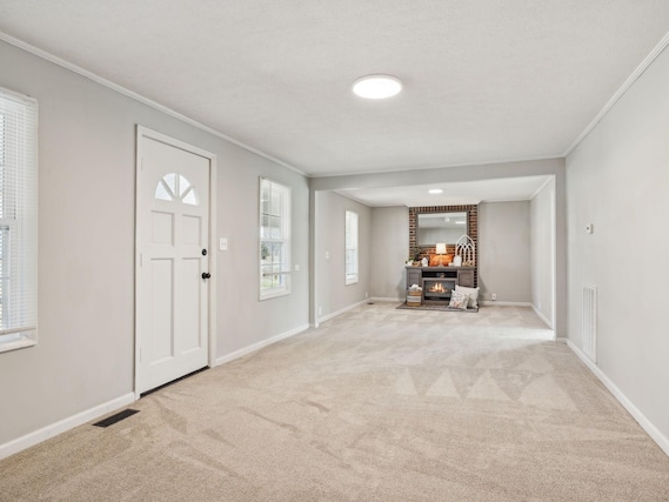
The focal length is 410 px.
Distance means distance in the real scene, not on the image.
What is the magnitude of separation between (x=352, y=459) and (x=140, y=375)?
1.91 m

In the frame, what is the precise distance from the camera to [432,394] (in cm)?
332

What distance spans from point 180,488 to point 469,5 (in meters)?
2.78

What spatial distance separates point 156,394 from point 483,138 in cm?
392

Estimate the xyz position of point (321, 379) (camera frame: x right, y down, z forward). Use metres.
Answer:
(-0.11, 1.17, 3.73)

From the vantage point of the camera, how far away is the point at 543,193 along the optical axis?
700 cm

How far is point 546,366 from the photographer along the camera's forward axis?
408 cm

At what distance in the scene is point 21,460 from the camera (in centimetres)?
232

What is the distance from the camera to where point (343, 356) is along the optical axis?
4518 millimetres

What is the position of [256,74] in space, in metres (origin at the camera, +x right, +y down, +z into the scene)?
(-0.53, -1.22, 2.85)

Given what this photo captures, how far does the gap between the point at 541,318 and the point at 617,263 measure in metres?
4.26

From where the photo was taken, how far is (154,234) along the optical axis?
3.45 meters

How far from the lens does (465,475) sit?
6.92ft

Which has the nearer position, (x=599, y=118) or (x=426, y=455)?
(x=426, y=455)

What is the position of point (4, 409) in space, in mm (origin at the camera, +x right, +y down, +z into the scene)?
(-1862, 895, 2358)

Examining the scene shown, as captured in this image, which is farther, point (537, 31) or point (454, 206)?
point (454, 206)

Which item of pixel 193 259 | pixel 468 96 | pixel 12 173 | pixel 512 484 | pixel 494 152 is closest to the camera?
pixel 512 484

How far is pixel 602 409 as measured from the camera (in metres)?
2.94

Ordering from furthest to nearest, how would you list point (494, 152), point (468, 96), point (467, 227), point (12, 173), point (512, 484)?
point (467, 227) > point (494, 152) > point (468, 96) > point (12, 173) > point (512, 484)

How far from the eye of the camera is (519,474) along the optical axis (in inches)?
83.0

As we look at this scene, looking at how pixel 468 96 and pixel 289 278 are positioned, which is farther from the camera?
pixel 289 278

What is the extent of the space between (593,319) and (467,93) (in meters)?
2.46

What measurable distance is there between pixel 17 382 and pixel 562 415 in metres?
3.50
